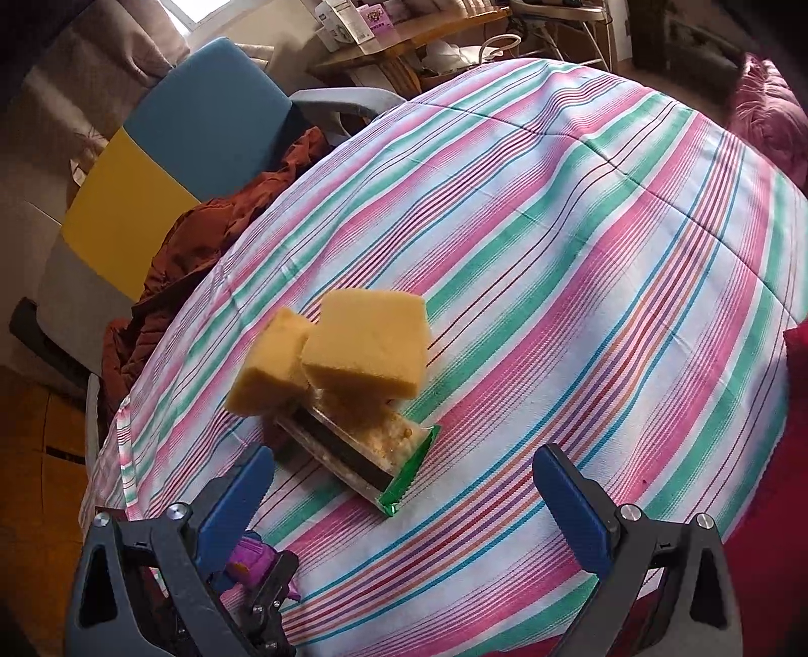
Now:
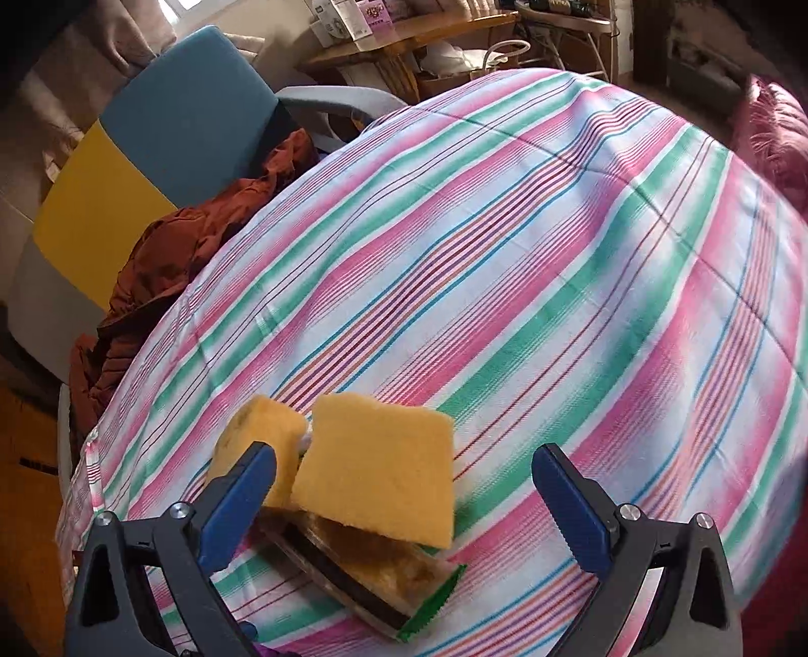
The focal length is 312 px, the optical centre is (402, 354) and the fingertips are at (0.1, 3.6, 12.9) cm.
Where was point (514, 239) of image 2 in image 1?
[482, 189]
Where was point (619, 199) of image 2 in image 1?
[568, 151]
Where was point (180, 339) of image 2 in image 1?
[214, 297]
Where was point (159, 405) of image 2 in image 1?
[193, 352]
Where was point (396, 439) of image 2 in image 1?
[378, 313]
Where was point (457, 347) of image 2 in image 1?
[434, 266]
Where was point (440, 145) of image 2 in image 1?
[429, 129]
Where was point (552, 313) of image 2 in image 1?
[509, 235]
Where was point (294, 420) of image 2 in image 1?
[306, 326]
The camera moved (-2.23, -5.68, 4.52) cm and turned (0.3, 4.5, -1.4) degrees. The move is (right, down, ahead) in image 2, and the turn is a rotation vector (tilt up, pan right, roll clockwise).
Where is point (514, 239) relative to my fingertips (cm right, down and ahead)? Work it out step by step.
In image 1: (482, 189)
Lens distortion: large, but it has little effect on this depth
Without the rotation = (482, 189) rotated by (-0.3, -4.5, 1.4) degrees = (460, 196)
Disparity in x = 460 - 514 = -54 px
Pixels from centre = 460 - 402 = 58 px
Depth = (focal length * move right - pixels from centre * move ahead) / disparity = (312 * (-2.23) - 58 * 4.52) / (-54) = (-695.76 - 262.16) / (-54) = -957.92 / (-54) = 17.7 cm
Right of the camera: about 7.0 cm
Down from the camera: about -7.2 cm
Offset = (right, down, depth) - fingertips = (7.0, -7.2, 17.7) - (0.1, 3.6, 12.9) = (6.9, -10.8, 4.8) cm
Is that point where the fingertips would close? no
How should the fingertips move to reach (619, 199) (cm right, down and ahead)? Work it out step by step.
In image 1: (568, 151)
Lens distortion: too large to triangulate
Depth by eye: about 15.4 cm
Right of the camera: about 14.8 cm
Down from the camera: about -10.5 cm
Offset = (right, down, depth) - fingertips = (14.8, -10.5, 15.4) - (0.1, 3.6, 12.9) = (14.7, -14.1, 2.5) cm
Is that point where the fingertips would close? no
